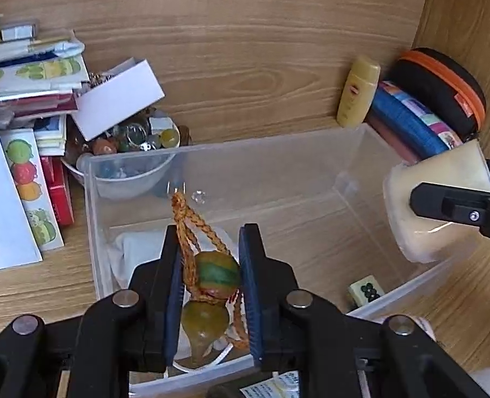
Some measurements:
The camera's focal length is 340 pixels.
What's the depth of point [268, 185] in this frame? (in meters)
0.310 m from the camera.
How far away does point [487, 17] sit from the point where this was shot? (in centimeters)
32.4 cm.
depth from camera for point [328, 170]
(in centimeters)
Its depth is about 32.9 cm.
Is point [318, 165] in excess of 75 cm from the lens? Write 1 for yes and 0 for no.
0
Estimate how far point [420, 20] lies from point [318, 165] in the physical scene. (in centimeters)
About 34.2 cm.
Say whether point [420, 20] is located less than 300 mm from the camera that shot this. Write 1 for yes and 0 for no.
0
